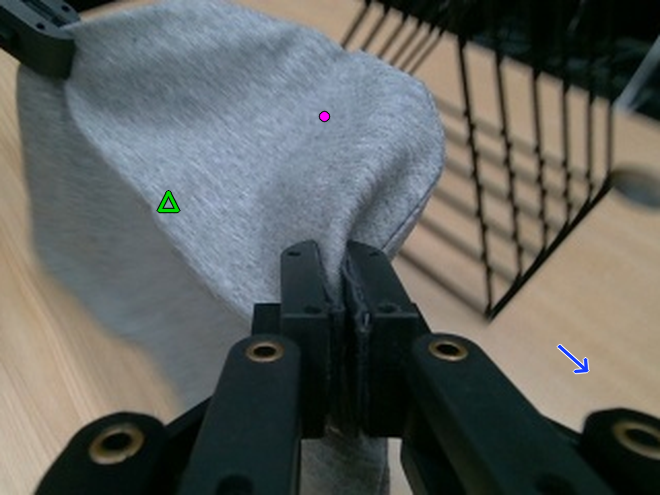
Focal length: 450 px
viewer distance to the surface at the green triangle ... 0.163 m
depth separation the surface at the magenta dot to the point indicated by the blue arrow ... 0.082 m
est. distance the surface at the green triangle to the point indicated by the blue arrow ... 0.234 m
